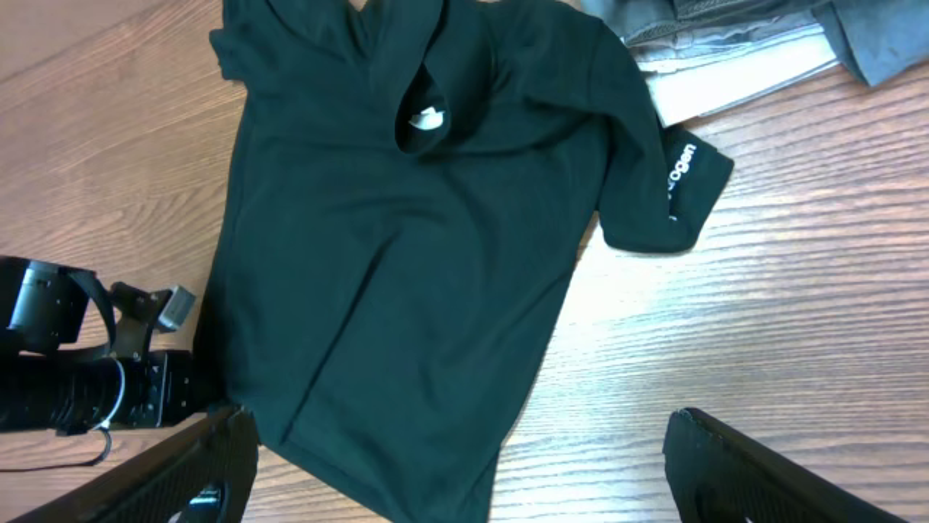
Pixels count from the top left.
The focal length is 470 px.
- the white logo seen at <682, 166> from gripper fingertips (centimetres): 31
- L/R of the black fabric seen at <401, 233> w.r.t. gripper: left
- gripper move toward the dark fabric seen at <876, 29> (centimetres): 25 to the right / 8 up / 24 forward
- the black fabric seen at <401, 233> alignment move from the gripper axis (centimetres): 6 to the left / 9 down
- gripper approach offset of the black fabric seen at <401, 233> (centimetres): 34
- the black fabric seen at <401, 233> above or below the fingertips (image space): above
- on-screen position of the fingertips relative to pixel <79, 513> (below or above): above
